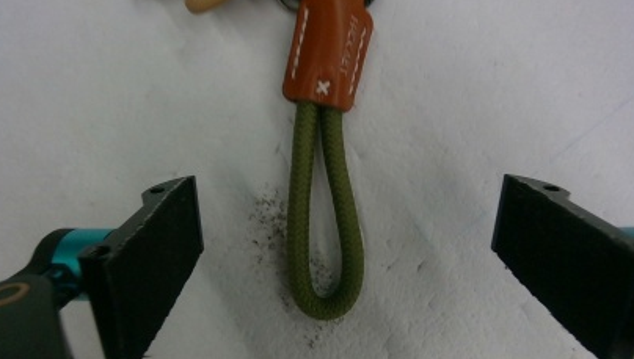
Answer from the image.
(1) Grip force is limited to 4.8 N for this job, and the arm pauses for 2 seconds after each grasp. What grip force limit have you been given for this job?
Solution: My grip force limit for this job is 4.8 N.
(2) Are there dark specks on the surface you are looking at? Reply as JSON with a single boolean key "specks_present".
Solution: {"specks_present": true}
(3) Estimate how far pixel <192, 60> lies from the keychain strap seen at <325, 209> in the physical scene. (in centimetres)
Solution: Approximately 6.7 centimetres
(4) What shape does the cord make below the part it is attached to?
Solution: A long, narrow loop
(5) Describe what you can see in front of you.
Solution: A green braided cord with a stitched brown leather piece at its top lies on a scuffed white surface, between the two black jaws of my gripper. There are dark specks on the surface around the cord, and a bit of a tan object shows at the top edge.
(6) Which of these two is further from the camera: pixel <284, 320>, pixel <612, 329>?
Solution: Pixel <284, 320>
